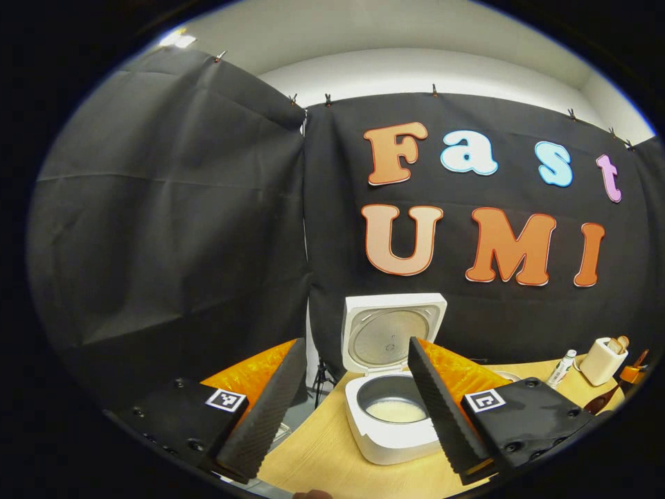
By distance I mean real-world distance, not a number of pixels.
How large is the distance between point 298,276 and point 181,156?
0.77 meters

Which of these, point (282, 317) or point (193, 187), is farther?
point (282, 317)

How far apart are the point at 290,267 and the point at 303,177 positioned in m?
0.54

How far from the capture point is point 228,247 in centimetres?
66.9

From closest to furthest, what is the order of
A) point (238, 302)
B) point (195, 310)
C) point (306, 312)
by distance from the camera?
point (195, 310) < point (238, 302) < point (306, 312)

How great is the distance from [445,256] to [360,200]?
471mm

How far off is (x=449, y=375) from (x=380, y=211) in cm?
88.9

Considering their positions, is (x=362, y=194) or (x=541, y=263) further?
(x=362, y=194)

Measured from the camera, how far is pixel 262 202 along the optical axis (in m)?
0.83

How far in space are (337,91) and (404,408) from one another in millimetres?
1755

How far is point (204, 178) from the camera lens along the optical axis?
22.68 inches

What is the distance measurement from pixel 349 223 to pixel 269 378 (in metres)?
0.98

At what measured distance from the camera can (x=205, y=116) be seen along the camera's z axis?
0.54 m

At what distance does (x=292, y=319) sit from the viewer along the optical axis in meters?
0.96

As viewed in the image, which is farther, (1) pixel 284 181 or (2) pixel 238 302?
(1) pixel 284 181

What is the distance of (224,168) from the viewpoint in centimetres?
65.4

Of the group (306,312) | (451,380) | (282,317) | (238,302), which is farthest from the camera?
(306,312)

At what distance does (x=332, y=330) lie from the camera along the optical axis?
41.61 inches

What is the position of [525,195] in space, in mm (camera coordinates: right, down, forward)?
(723, -240, 579)

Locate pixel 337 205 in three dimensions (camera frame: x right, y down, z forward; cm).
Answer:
(2.3, -24.4, 106.3)

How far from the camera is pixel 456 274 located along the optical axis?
72.9 centimetres

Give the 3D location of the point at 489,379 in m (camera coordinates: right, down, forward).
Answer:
(0.074, 0.074, 0.070)

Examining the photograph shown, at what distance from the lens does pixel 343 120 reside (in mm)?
1024
